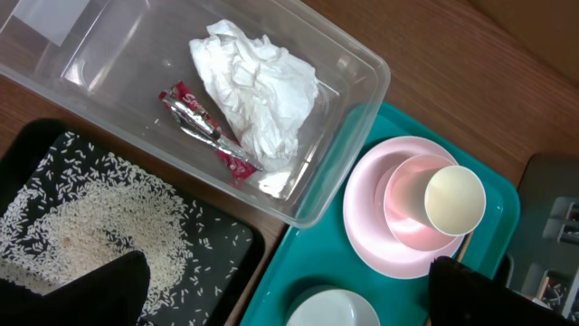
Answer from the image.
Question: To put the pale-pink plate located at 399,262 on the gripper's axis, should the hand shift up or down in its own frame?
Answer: down

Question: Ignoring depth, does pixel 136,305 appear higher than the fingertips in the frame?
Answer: no

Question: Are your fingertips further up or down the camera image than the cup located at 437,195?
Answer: down

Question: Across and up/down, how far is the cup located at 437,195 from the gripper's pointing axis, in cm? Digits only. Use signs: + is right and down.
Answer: [16.3, 10.2]

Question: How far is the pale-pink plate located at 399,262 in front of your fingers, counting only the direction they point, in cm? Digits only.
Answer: 22.6

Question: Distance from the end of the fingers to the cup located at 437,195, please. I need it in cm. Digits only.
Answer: 28.2

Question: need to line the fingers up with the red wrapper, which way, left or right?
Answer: left

